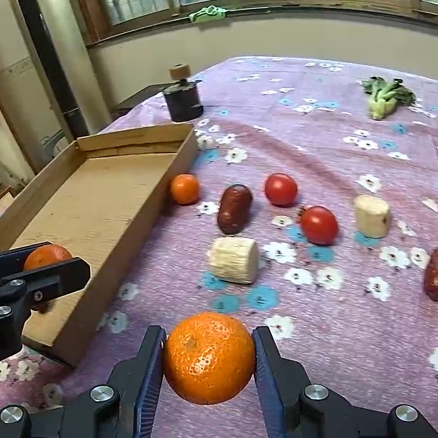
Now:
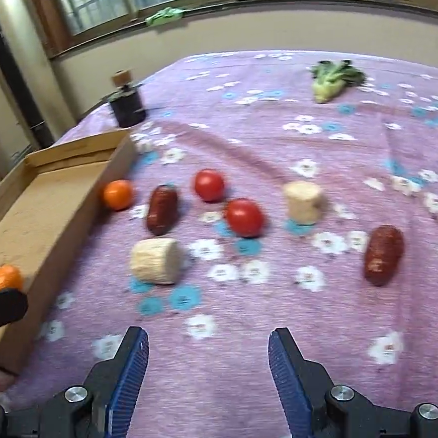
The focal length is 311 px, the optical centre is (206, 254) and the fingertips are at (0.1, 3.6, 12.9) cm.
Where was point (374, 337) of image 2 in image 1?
[433, 346]
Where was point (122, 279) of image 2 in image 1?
[194, 274]
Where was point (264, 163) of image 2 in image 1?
[331, 173]
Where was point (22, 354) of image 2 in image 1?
[82, 345]
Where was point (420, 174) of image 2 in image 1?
out of view
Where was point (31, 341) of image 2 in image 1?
[91, 331]
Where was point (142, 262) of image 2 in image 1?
[223, 259]
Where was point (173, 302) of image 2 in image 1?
[250, 301]
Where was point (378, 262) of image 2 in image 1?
out of view
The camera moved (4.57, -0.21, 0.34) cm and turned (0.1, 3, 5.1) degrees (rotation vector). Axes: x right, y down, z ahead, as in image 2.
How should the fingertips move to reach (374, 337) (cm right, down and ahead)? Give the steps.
Same point in image 1: (433, 346)
Lens distortion: too large to triangulate
Depth ≈ 16.5 cm
Right of the camera ≈ 10.3 cm
Down from the camera ≈ 5.0 cm
Offset = (right, down, depth) − fingertips = (10.3, 5.0, 16.5) − (0.1, 3.6, 12.9) = (10.2, 1.4, 3.6) cm
Between the fingers? no
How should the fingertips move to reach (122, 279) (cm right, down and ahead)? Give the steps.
Same point in image 1: (194, 274)
Lens distortion: small
Without the rotation = (194, 274) rotated by (-0.1, -3, -5.1) degrees = (180, 276)
Shift in x = 180 − 122 = 58 px
Pixels from centre = 180 − 206 = -26 px
Depth = (focal length × move right − pixels from centre × move ahead) / shift = (311 × 4.57 − (-26) × 0.34) / 58 = (1421.27 − (-8.84)) / 58 = 1430.11 / 58 = 24.7 cm
Right of the camera = (x − centre x) × depth / focal length = (122 − 206) × 24.7 / 311 = -6.7 cm
Down from the camera = (y − centre y) × depth / focal length = (279 − 254) × 24.7 / 311 = 2.0 cm
Offset = (right, down, depth) − fingertips = (-6.7, 2.0, 24.7) − (0.1, 3.6, 12.9) = (-6.8, -1.6, 11.8) cm
Between the fingers? no
